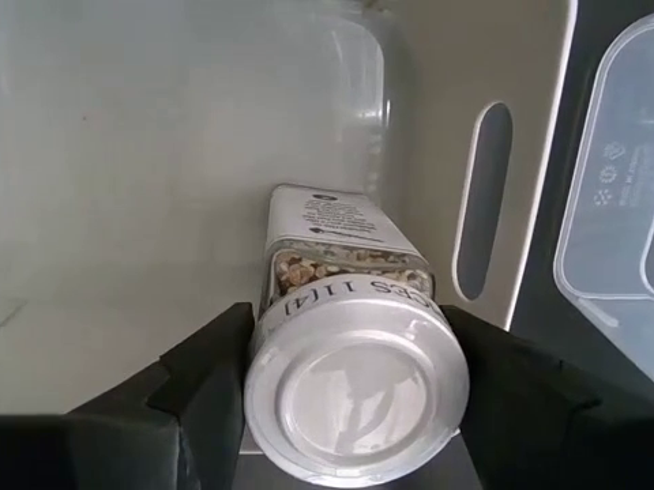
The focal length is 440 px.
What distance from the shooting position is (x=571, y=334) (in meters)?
0.224

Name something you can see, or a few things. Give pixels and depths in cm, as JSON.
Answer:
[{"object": "round white-lidded jar", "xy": [353, 368], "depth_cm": 8.0}]

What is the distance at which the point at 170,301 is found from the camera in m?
0.189

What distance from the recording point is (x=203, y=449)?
0.070m

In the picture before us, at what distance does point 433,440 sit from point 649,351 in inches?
8.13

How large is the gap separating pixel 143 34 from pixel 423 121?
0.340ft

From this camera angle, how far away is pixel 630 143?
193 mm

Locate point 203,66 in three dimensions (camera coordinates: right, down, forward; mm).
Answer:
(-45, -65, 158)

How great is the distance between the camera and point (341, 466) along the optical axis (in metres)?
0.085

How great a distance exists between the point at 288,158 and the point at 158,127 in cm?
5.0

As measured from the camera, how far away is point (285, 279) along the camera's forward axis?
99 mm

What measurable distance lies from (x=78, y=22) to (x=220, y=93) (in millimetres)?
53

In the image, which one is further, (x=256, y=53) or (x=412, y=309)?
(x=256, y=53)

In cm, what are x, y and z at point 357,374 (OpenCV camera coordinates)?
(0.5, 2.4, 8.0)

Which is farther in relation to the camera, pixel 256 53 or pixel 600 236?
pixel 600 236

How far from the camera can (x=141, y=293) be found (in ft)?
0.607

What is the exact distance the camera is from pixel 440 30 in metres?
0.145
